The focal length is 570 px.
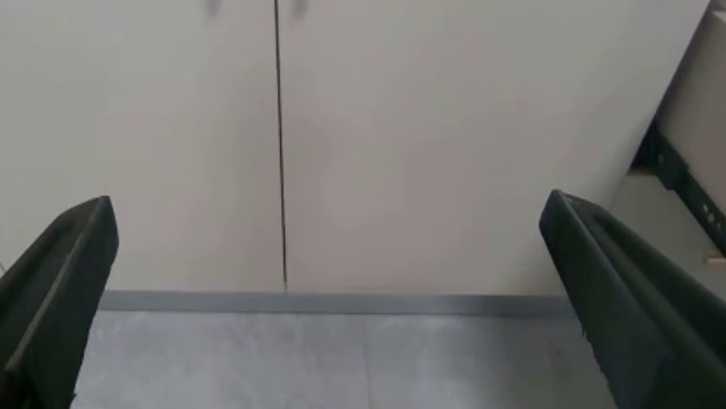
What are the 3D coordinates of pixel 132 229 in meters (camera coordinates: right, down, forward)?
(-0.277, 0.030, 0.661)

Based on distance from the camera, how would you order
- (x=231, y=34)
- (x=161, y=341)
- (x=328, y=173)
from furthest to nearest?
(x=161, y=341)
(x=328, y=173)
(x=231, y=34)

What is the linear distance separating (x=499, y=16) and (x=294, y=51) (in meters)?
0.18

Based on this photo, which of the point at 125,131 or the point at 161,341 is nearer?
the point at 125,131

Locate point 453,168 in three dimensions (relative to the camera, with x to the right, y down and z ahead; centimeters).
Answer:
(9.4, -3.8, 63.6)

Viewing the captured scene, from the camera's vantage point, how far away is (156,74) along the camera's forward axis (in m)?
0.53

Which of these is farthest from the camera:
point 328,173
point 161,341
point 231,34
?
point 161,341

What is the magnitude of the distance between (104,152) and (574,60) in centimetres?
47.1

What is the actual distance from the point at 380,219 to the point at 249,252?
6.55 inches

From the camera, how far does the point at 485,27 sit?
533 millimetres

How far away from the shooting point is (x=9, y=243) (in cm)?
65.8

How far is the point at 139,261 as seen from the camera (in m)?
0.69

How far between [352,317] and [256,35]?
0.48m

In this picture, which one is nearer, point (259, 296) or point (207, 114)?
point (207, 114)

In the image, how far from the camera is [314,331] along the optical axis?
2.771ft

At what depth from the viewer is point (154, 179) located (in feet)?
2.01

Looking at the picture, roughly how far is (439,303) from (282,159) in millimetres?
379

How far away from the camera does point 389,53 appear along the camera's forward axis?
1.775ft

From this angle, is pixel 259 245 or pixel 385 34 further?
pixel 259 245

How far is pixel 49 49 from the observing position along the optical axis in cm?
50.6

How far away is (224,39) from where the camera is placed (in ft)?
1.70

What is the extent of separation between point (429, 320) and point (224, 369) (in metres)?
0.31

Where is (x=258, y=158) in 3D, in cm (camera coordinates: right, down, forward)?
(-11.3, -4.9, 60.7)
